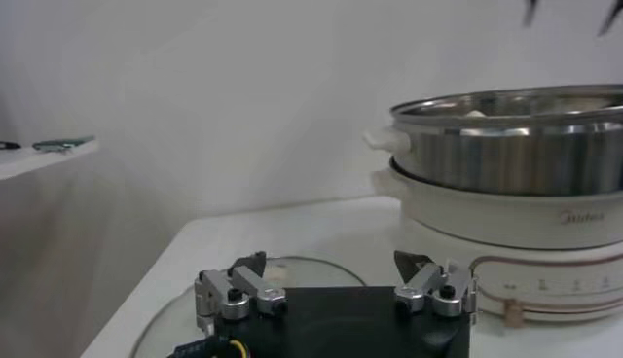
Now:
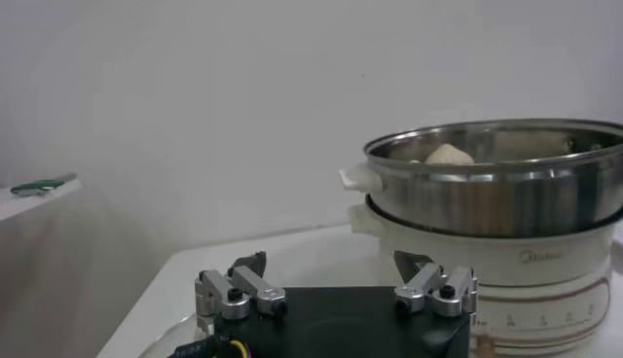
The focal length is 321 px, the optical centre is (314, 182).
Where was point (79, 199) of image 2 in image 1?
[97, 164]
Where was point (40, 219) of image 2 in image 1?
[59, 182]
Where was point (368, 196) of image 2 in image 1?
[392, 159]
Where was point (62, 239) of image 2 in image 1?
[80, 204]
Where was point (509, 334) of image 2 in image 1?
[539, 299]
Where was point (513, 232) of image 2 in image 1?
[551, 190]
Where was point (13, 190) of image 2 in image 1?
[34, 145]
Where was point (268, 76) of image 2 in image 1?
[288, 42]
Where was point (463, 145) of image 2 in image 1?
[492, 114]
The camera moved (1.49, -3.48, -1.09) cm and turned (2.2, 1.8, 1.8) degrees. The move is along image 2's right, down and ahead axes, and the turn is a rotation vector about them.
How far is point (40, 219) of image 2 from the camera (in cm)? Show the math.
In image 1: (59, 182)
Lens distortion: small
With the camera's turn undone = (59, 182) rotated by (-2.2, -1.8, -1.8) degrees = (42, 203)
Disparity in y = 203 - 219 = -16 px
Pixels from centre = 203 - 182 = 21 px
Depth = (focal length * move down - pixels from centre * move ahead) / disparity = (321 * (-3.48) - 21 * (-1.09)) / (-16) = (-1117.08 - (-22.89)) / (-16) = -1094.19 / (-16) = 68.4 cm
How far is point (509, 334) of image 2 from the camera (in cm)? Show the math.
In image 1: (539, 299)
Lens distortion: small
With the camera's turn undone = (539, 299) rotated by (-2.2, -1.8, -1.8) degrees = (531, 304)
Disparity in y = 304 - 334 = -30 px
Pixels from centre = 304 - 182 = 122 px
Depth = (focal length * move down - pixels from centre * move ahead) / disparity = (321 * (-3.48) - 122 * (-1.09)) / (-30) = (-1117.08 - (-132.98)) / (-30) = -984.1 / (-30) = 32.8 cm
